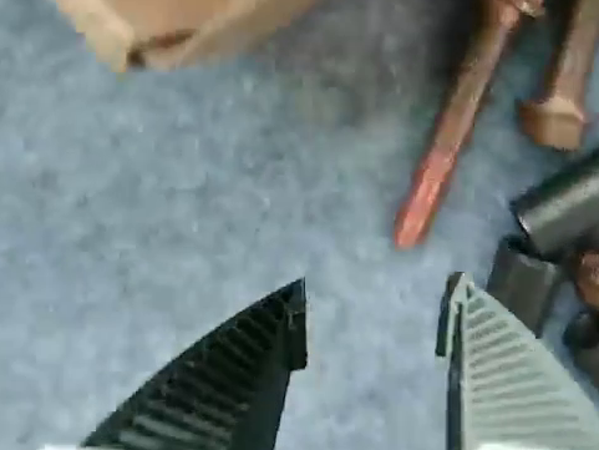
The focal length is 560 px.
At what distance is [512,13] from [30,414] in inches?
7.19

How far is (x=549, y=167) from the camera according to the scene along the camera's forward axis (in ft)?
0.46

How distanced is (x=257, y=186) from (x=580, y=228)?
0.263ft

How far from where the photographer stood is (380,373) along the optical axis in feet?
0.55

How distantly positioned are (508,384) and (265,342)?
0.04m

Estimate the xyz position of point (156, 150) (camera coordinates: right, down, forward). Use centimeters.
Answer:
(-3.7, -1.9, 14.8)

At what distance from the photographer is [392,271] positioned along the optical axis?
15.4cm

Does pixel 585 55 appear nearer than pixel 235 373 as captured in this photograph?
No

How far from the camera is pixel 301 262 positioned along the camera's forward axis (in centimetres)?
15.6

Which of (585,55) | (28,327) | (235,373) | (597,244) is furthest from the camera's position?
(28,327)

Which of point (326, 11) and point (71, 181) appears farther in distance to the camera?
point (71, 181)

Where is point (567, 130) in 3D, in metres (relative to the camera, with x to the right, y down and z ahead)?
(0.059, -0.021, 0.122)

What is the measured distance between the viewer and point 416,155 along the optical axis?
0.461ft

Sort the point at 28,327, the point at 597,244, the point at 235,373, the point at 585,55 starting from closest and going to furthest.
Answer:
the point at 235,373 → the point at 585,55 → the point at 597,244 → the point at 28,327

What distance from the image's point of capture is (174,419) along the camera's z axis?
0.09 meters

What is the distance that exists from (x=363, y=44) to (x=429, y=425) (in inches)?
4.49

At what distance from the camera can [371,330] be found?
162 mm

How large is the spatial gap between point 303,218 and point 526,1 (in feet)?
0.24

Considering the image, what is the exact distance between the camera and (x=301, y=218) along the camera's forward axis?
151 millimetres

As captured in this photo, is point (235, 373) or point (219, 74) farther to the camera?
point (219, 74)

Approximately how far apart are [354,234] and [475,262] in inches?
1.31

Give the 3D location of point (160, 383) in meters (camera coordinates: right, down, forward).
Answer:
(-0.022, 0.025, 0.093)

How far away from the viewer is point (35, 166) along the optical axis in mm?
154
